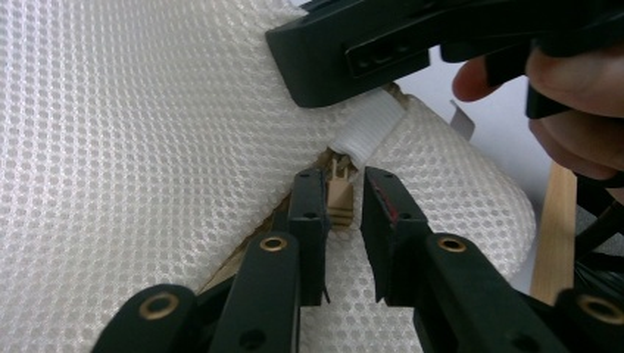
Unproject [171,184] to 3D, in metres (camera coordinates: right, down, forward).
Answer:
(-0.063, 0.004, 0.143)

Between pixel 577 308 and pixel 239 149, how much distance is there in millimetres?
123

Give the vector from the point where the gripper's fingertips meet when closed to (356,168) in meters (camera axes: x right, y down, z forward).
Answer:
(0.008, -0.010, 0.016)

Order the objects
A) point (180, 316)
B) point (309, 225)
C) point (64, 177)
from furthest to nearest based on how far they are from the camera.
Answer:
1. point (64, 177)
2. point (309, 225)
3. point (180, 316)

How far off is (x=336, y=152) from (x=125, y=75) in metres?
0.104

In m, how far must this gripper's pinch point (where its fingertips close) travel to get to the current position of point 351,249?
0.020

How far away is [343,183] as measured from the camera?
0.119 metres

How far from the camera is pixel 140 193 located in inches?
5.48

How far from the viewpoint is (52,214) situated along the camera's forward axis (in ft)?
0.416

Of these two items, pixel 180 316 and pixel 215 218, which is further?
pixel 215 218

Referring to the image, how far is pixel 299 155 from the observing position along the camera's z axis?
0.455 ft

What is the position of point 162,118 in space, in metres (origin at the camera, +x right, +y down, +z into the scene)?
(-0.068, -0.027, 0.147)

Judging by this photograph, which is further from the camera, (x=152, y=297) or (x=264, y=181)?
(x=264, y=181)

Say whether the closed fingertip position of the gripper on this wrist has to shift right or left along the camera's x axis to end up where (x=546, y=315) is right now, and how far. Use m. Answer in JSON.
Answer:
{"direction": "right", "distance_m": 0.033}

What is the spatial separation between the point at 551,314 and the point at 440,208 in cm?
8.0

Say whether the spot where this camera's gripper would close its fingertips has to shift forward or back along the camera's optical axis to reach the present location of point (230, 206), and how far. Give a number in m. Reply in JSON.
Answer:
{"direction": "forward", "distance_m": 0.029}

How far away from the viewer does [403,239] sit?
0.074m

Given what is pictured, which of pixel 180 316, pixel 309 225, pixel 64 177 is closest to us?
pixel 180 316

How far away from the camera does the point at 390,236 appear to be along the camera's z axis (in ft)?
0.247

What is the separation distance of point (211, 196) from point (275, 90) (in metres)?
0.055

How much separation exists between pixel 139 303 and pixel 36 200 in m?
0.106

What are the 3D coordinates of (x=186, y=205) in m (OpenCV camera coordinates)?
(-0.055, 0.013, 0.142)

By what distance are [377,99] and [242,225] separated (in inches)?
3.20

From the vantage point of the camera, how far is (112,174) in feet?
0.451

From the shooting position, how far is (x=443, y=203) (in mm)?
136

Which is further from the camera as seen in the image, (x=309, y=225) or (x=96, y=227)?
(x=96, y=227)

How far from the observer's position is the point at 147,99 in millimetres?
147
